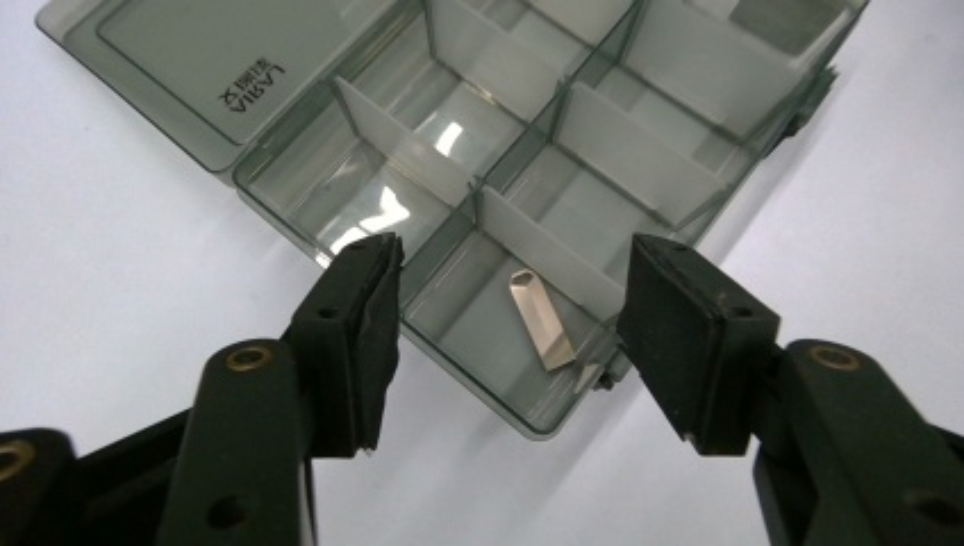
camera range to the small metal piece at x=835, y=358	3.2 inches.
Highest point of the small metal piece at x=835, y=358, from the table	4.2 inches.
